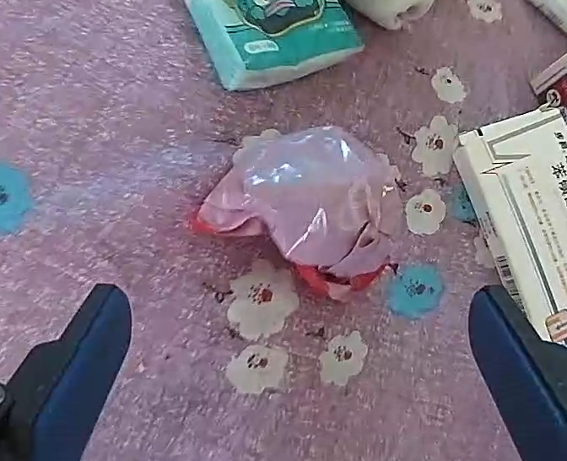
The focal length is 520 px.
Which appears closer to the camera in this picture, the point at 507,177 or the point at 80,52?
the point at 80,52

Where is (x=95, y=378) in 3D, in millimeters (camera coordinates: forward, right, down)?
(95, -37, 30)

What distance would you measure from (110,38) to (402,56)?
12.7 centimetres

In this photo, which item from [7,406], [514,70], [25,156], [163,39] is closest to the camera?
[7,406]

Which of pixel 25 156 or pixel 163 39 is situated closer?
pixel 25 156

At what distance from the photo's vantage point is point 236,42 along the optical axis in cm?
17.6

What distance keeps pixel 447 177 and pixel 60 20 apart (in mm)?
169

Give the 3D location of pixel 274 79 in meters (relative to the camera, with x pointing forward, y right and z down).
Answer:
(0.187, -0.003, -0.056)

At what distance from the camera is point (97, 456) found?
14.4 centimetres

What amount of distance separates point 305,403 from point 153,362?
5.2 cm

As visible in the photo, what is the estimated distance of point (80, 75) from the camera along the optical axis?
172 mm

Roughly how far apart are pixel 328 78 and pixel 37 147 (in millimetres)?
117

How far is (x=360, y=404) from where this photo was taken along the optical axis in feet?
0.57

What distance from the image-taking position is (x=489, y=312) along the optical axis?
0.10 m

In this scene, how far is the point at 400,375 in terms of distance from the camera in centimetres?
18.1

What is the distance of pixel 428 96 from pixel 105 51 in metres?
0.14

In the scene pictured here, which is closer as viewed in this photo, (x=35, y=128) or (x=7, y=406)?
(x=7, y=406)

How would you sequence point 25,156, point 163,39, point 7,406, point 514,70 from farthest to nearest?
point 514,70, point 163,39, point 25,156, point 7,406

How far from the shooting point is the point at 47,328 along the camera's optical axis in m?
0.15

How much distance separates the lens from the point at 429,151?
21.1 cm

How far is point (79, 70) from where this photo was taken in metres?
0.17

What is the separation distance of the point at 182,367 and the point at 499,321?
101mm

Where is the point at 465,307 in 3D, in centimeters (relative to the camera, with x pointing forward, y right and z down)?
(19.6, 7.2, 3.2)
